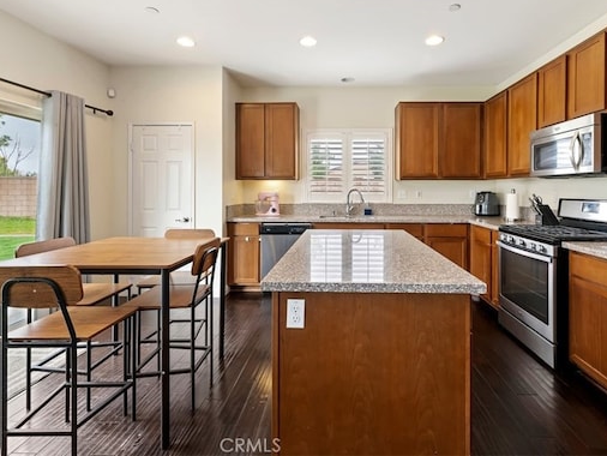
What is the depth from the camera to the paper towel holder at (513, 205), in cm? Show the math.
Opposite edges: (512, 188), (512, 222)
True span across the line of sight ≈ 37.6 cm
Span in the image = 222 − 188 = 34 px
Focal length ≈ 340 px
Depth = focal length × true span / span in the image = 340 × 37.6 / 34 = 376.0 cm
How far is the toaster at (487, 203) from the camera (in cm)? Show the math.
Opposite edges: (473, 205), (500, 205)
True span across the line of sight ≈ 34.5 cm
Span in the image = 500 − 473 = 27 px
Depth = focal length × true span / span in the image = 340 × 34.5 / 27 = 434.4 cm
